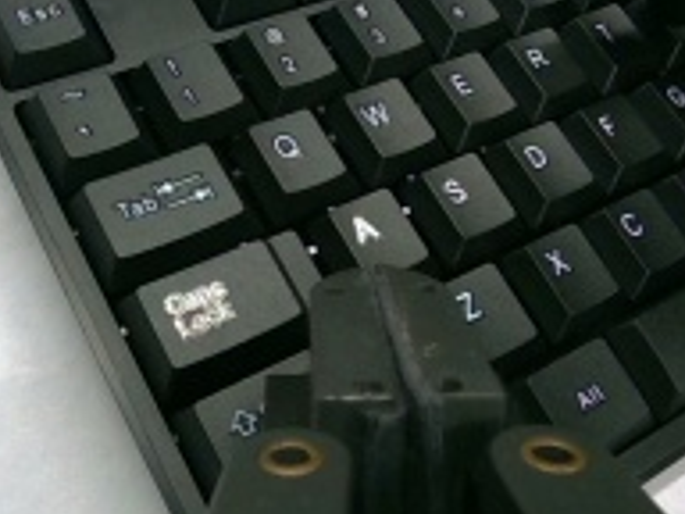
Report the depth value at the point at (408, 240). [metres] 0.128 m.
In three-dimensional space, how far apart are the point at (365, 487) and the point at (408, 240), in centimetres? 5.9 cm.
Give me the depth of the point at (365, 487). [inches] 3.0 in.
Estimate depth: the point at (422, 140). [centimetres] 13.8 cm.
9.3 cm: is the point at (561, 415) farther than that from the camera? Yes.
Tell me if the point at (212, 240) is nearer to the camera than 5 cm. No.
